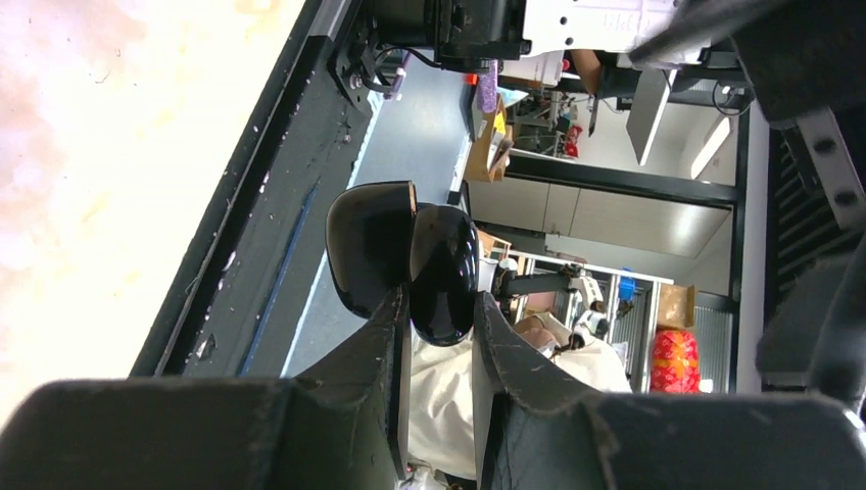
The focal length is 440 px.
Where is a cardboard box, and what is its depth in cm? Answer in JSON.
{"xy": [677, 296], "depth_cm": 369.9}
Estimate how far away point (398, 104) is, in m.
0.553
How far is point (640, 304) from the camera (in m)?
3.828
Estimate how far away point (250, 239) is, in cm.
33.1
